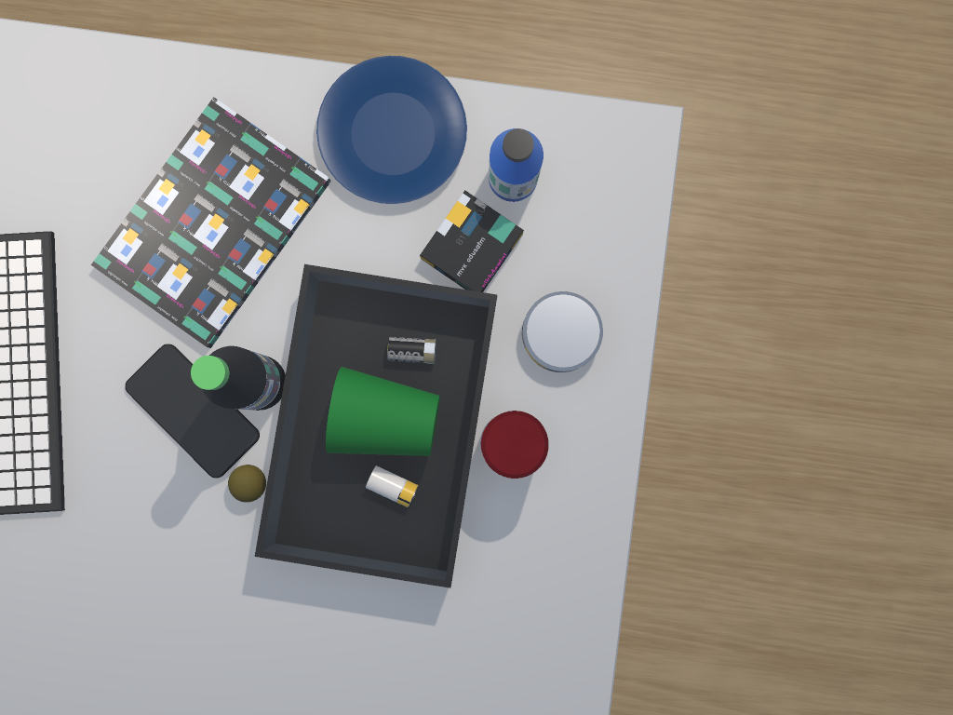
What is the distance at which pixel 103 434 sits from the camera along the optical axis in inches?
47.10

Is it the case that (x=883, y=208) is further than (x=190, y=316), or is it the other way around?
(x=883, y=208)

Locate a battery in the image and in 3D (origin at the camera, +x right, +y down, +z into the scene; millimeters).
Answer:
(392, 486), at (-89, 135, 1165)

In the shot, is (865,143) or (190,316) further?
(865,143)

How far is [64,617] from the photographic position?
1.18 m

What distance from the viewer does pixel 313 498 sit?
1.19 m

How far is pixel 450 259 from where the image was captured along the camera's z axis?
3.869ft

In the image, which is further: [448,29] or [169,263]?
[448,29]

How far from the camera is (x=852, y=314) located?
1.81 metres

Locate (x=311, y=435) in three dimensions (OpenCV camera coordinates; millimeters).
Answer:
(-178, 84, 1194)

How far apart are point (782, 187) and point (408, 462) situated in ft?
3.10

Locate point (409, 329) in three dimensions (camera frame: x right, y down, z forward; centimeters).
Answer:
(-7.2, -3.1, 120.1)

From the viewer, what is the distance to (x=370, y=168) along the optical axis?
1211 mm

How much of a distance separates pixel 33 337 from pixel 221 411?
0.710 feet

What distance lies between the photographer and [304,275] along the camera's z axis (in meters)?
1.13

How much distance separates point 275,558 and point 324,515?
0.296 ft

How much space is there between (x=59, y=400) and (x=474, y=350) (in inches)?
17.70

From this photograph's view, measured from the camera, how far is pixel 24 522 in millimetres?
1190

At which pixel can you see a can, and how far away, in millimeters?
(514, 444), 1075 millimeters
